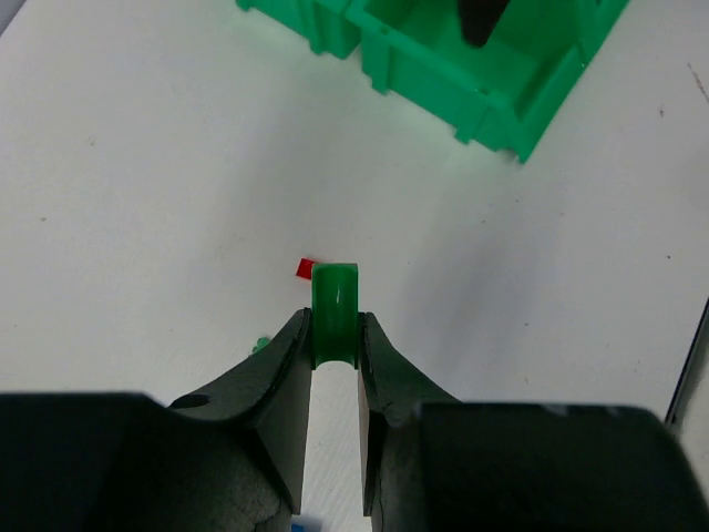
Check which of the small green lego at (334,302) and the point at (396,166) is farther from the camera. The point at (396,166)
Taking depth into account, what's the distance between the point at (670,367) and the small green lego at (334,302), in cm? About 34.2 cm
depth of the point at (572,252)
(Unit: cm) About 37.0 cm
what is distance of the point at (304,241) to the camera
(Unit: cm) About 37.7 cm
What's the camera depth reading for the point at (670,367), in cm? About 35.0 cm
Along the viewing direction, how far away is the point at (127,88), in cm? About 40.9 cm
How much distance separates the camera from the point at (137,357), in cm? About 36.3 cm
